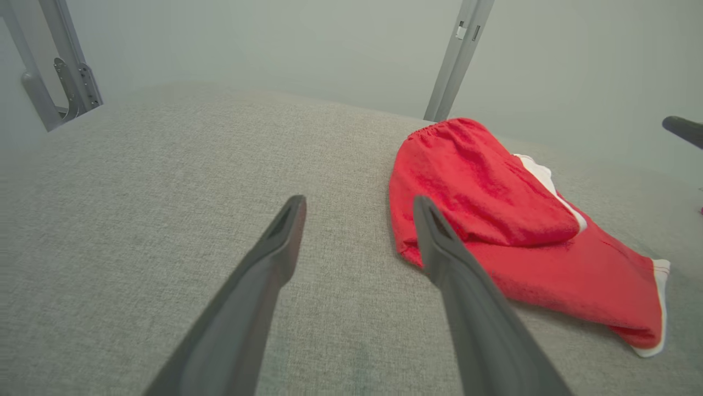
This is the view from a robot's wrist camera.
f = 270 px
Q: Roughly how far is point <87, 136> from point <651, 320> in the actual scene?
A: That's roughly 19.0 inches.
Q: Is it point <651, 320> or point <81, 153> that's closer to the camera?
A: It's point <651, 320>.
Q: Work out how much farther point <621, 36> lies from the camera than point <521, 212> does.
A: Approximately 14.1 inches.
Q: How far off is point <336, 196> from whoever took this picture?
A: I'd estimate 9.3 inches.
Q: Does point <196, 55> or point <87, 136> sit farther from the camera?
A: Point <196, 55> sits farther back.
